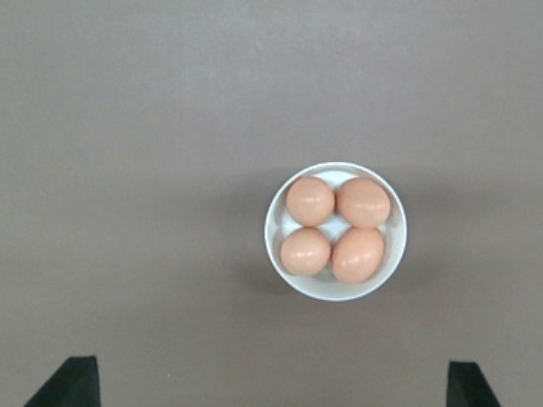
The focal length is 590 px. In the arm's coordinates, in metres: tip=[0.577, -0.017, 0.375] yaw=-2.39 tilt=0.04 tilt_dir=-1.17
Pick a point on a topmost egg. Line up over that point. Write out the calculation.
Topmost egg: at (308, 195)
Going straight down, the gripper lands at: (295, 200)
Offset right in the picture ≈ 0.011 m
Offset up in the picture ≈ 0.005 m
Picture right, in the arm's axes = (cos(yaw), sin(yaw)) = (cos(-2.39), sin(-2.39)) = (-0.731, -0.683)
Picture up, in the arm's axes = (-sin(yaw), cos(yaw)) = (0.683, -0.731)
Move = offset right * picture right + offset up * picture up = 0.011 * (-0.731, -0.683) + 0.005 * (0.683, -0.731) = (-0.005, -0.011) m
New position = tip + move = (0.577, -0.017) + (-0.005, -0.011) = (0.572, -0.028) m
Distance to move = sqrt((-0.005)^2 + (-0.011)^2) = 0.012 m
Already lined up (within 0.02 m)? 0.012 < 0.02, so yes
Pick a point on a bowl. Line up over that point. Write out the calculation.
Bowl: at (321, 286)
Going straight down, the gripper lands at: (295, 200)
Offset right in the picture ≈ 0.022 m
Offset up in the picture ≈ -0.077 m
Picture right, in the arm's axes = (cos(yaw), sin(yaw)) = (cos(-2.39), sin(-2.39)) = (-0.731, -0.683)
Picture up, in the arm's axes = (-sin(yaw), cos(yaw)) = (0.683, -0.731)
Move = offset right * picture right + offset up * picture up = 0.022 * (-0.731, -0.683) + (-0.077) * (0.683, -0.731) = (-0.069, 0.041) m
New position = tip + move = (0.577, -0.017) + (-0.069, 0.041) = (0.508, 0.024) m
Distance to move = sqrt((-0.069)^2 + 0.041^2) = 0.080 m
Already lined up (within 0.02 m)? 0.080 >= 0.02, so no
